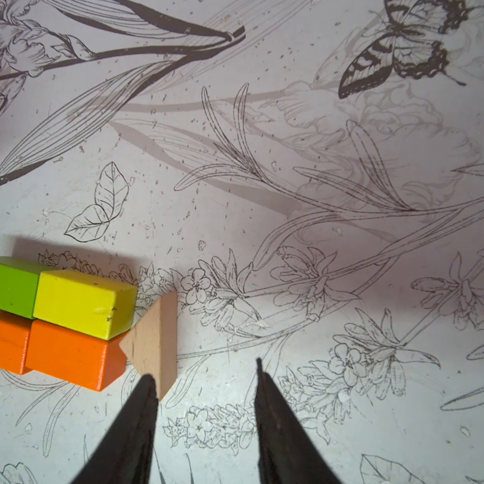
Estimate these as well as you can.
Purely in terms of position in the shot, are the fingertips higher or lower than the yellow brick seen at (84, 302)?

lower

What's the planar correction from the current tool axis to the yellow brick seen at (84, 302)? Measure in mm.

left: 78 mm / down: 29 mm

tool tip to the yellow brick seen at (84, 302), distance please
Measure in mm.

114 mm

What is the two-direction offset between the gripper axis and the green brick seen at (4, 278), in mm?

left: 142 mm / down: 26 mm

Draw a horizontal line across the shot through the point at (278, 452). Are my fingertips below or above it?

above

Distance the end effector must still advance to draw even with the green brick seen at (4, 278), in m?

0.098 m

